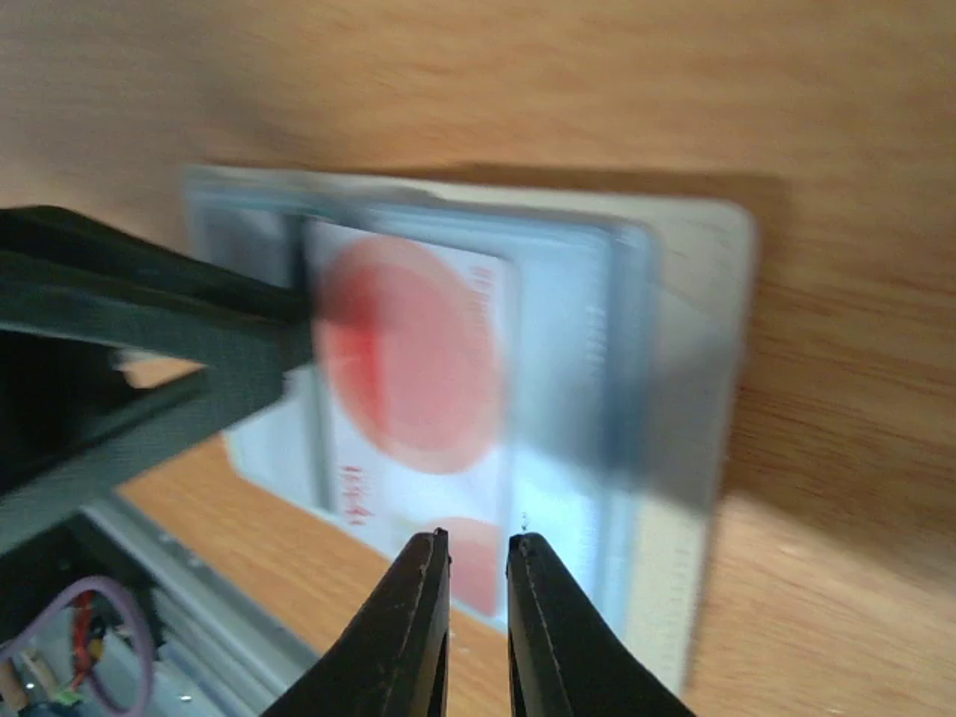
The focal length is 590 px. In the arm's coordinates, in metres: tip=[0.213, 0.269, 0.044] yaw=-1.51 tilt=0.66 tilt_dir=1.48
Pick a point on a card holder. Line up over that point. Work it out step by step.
Card holder: pixel (705, 359)
Spot straight below the gripper: (556, 493)
Error right in the image ≈ 0.023 m
Error up in the image ≈ 0.032 m
Image right, in the arm's axes = (cos(yaw), sin(yaw)) = (cos(-1.51), sin(-1.51)) = (0.061, -0.998)
Image up, in the arm's axes = (-sin(yaw), cos(yaw)) = (0.998, 0.061)
Move = error right · image right + error up · image up = 0.023 · (0.061, -0.998) + 0.032 · (0.998, 0.061) = (0.033, -0.021) m
Target = tip + move = (0.213, 0.269) + (0.033, -0.021) = (0.246, 0.248) m
Distance to move = √(0.033² + (-0.021)²) = 0.039 m
Lined up before the move (within 0.02 m)? 0.039 ≥ 0.02, so no
